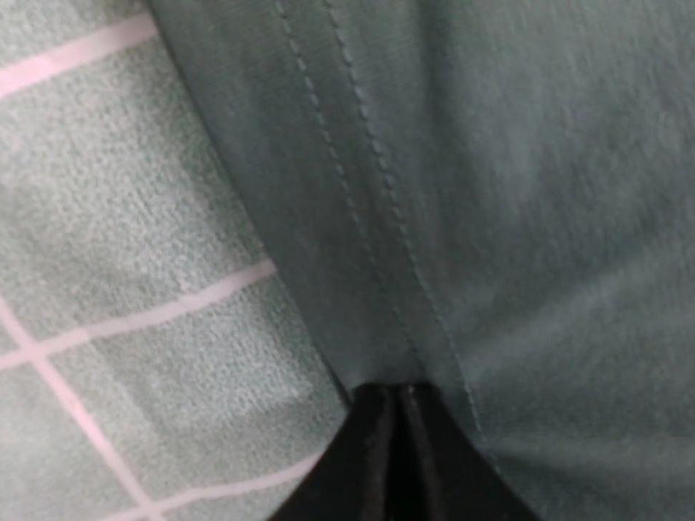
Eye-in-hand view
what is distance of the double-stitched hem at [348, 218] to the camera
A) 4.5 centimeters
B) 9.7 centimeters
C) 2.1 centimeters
B) 9.7 centimeters
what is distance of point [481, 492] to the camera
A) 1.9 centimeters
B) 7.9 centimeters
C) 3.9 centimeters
B) 7.9 centimeters
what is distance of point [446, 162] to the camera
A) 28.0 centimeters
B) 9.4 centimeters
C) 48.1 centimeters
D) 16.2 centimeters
B) 9.4 centimeters
